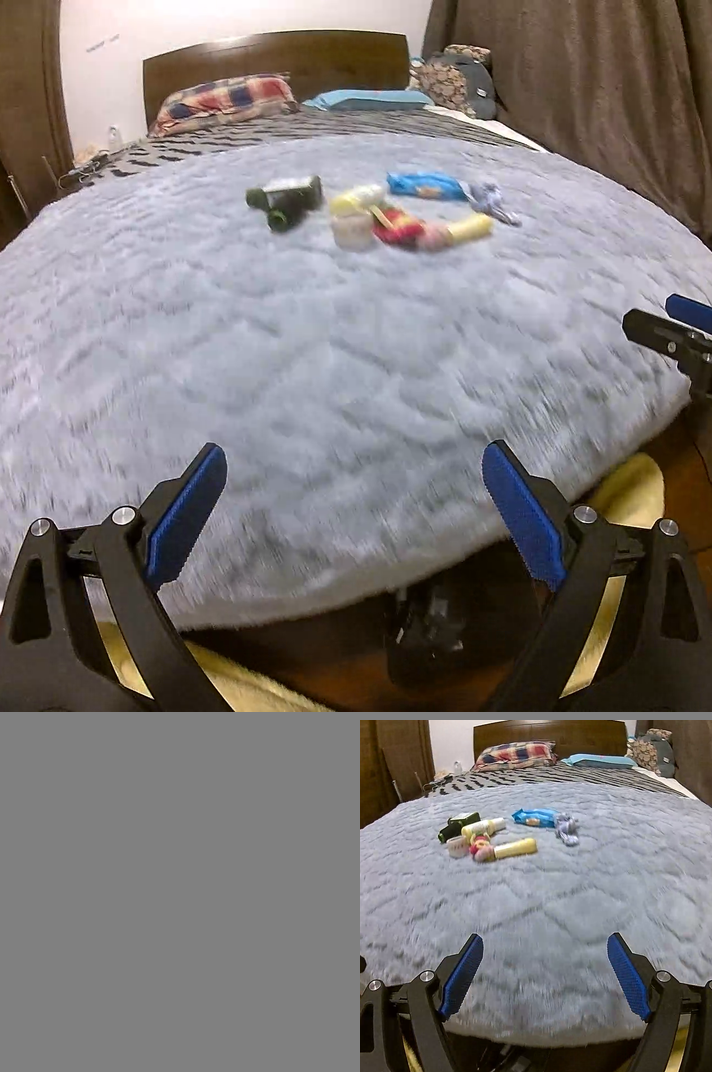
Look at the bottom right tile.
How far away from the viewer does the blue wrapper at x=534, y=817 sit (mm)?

Approx. 337 millimetres.

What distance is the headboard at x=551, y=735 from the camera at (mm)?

Approx. 1380 millimetres.

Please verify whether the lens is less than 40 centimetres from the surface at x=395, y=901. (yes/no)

Yes.

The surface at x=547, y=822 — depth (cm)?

Approx. 33.1 centimetres.

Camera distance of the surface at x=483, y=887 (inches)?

Approx. 8.6 inches.

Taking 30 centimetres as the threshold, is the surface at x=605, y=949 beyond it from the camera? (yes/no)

No.

